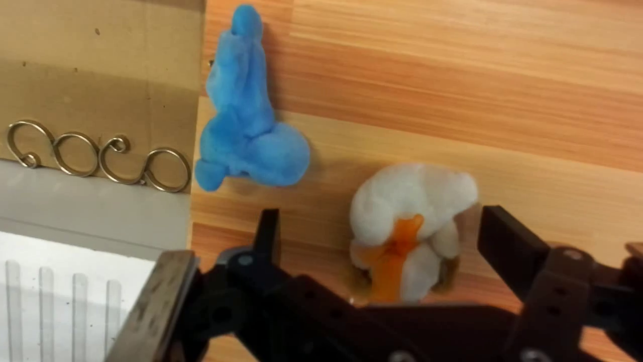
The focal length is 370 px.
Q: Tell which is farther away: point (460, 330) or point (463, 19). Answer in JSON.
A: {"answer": "point (463, 19)"}
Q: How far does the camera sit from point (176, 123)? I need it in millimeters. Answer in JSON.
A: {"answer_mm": 290}
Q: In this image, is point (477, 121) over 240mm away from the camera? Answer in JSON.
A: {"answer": false}
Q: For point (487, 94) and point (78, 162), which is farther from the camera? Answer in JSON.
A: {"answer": "point (78, 162)"}
